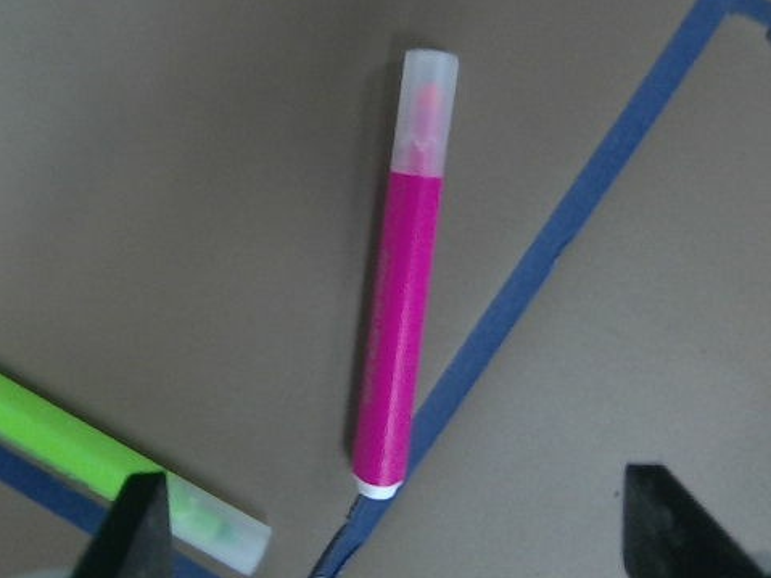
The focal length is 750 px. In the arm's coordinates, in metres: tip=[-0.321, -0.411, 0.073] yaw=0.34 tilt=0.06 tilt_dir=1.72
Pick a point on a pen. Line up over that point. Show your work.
Pen: pixel (382, 435)
Spot straight below the gripper: (375, 405)
Gap right in the image ~ 0.001 m
Gap up in the image ~ -0.009 m
Image right, in the arm's axes = (cos(yaw), sin(yaw)) = (cos(0.34), sin(0.34)) = (0.943, 0.333)
Image up, in the arm's axes = (-sin(yaw), cos(yaw)) = (-0.333, 0.943)
Move = gap right * image right + gap up * image up = 0.001 * (0.943, 0.333) + (-0.009) * (-0.333, 0.943) = (0.004, -0.008) m
Goal = tip + move = (-0.321, -0.411) + (0.004, -0.008) = (-0.317, -0.419) m
Length of the move = sqrt(0.004**2 + (-0.008)**2) = 0.009 m
Lined up before the move (within 0.02 m)? 0.009 < 0.02, so yes
